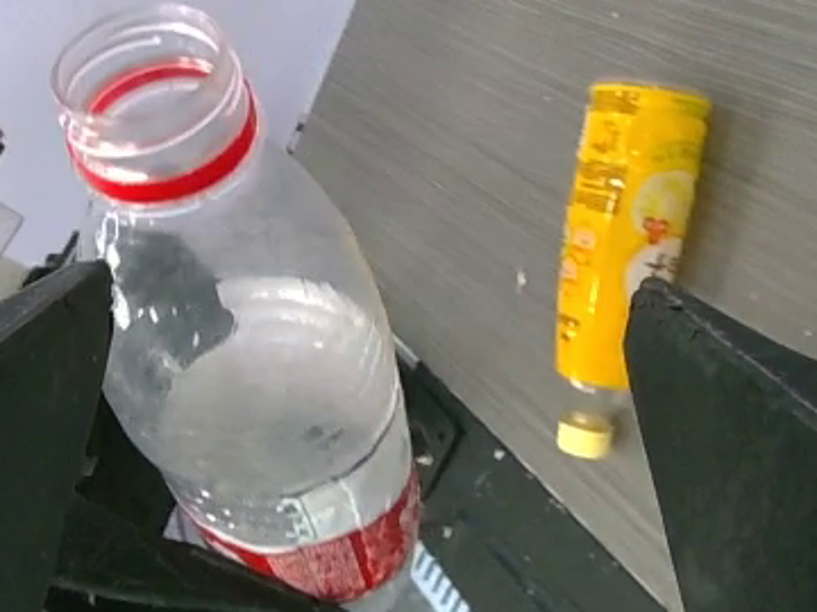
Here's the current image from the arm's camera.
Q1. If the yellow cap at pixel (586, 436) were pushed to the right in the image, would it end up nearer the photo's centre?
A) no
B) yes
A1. A)

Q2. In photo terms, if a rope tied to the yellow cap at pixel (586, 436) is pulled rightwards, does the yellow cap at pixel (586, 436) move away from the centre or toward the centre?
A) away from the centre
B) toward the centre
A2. A)

